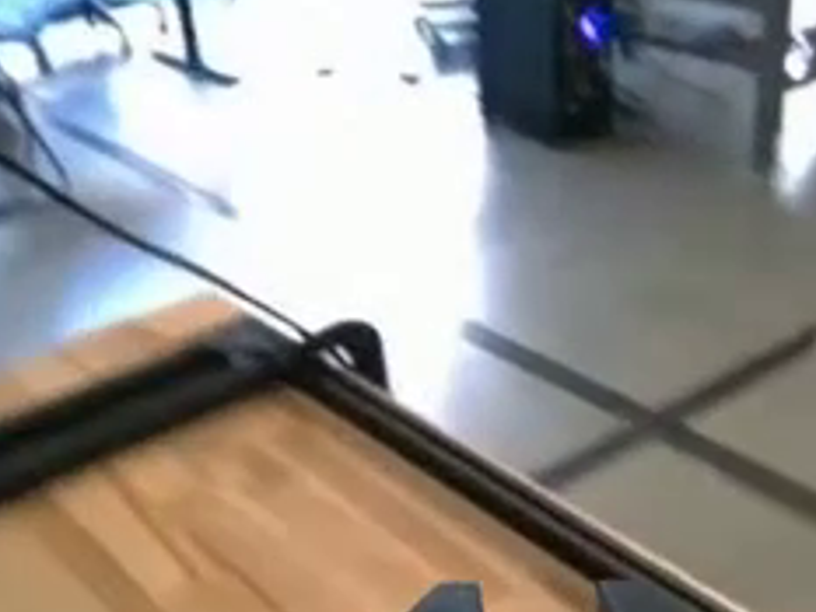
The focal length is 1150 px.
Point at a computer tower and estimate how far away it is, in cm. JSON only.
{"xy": [544, 5], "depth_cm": 341.2}
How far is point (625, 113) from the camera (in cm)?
373.3
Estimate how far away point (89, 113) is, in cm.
426.6
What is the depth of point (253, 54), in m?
4.751
